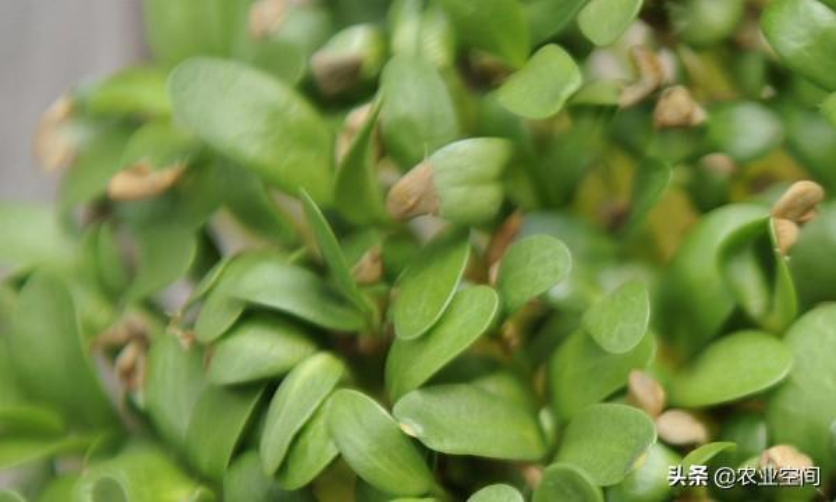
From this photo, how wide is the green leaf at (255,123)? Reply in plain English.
In reality, the green leaf at (255,123) is 0.8 centimeters wide.
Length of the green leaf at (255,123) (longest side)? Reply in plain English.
Physically, the green leaf at (255,123) is about 1.7 centimeters in length.
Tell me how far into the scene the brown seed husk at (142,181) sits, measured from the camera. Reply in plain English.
Measured from the camera, the brown seed husk at (142,181) is 16.0 centimeters away.
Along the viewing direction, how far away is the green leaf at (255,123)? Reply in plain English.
The green leaf at (255,123) has a depth from the camera of 14.8 centimeters.
